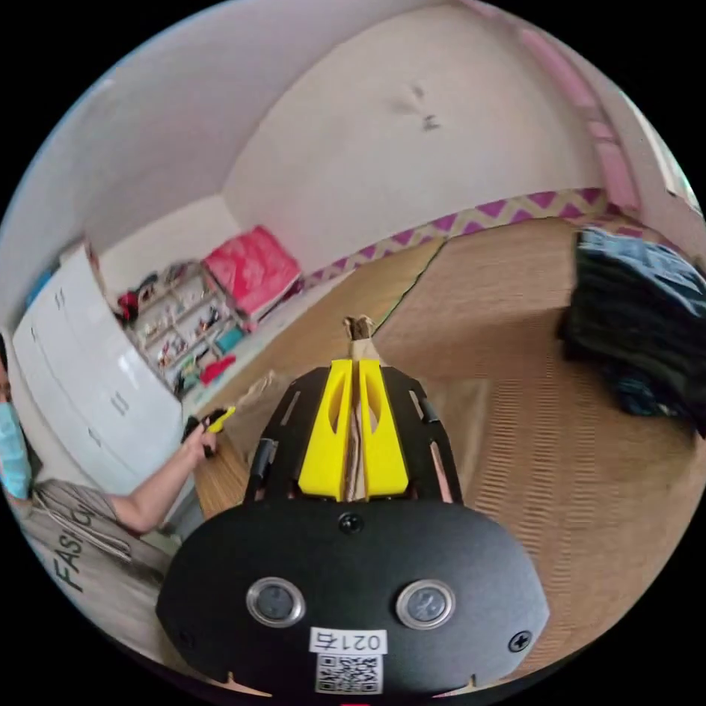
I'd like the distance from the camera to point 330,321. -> 1.02 m.
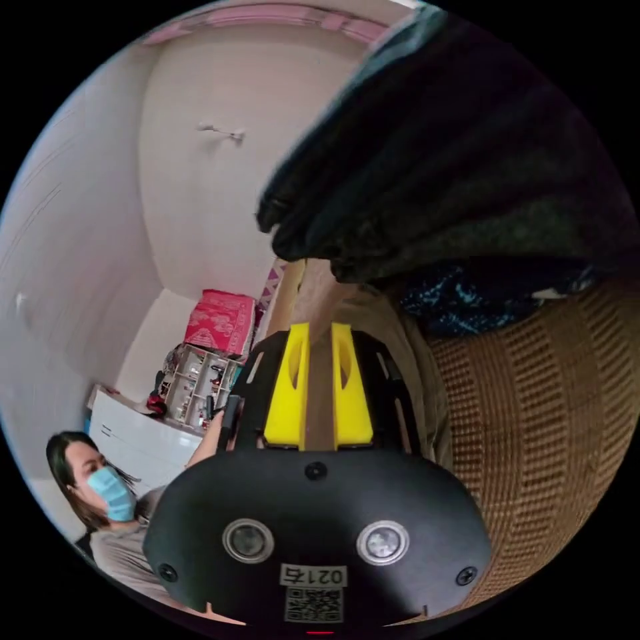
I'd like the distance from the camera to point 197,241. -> 1.82 m.
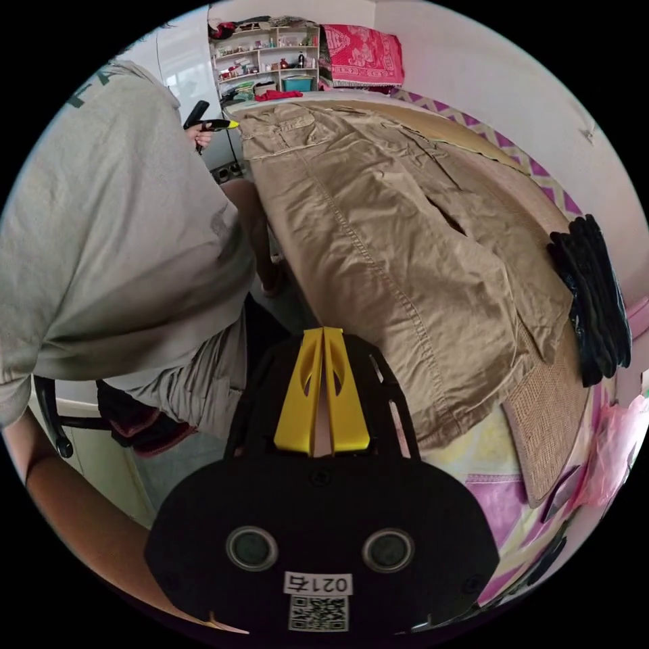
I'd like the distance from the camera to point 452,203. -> 0.25 m.
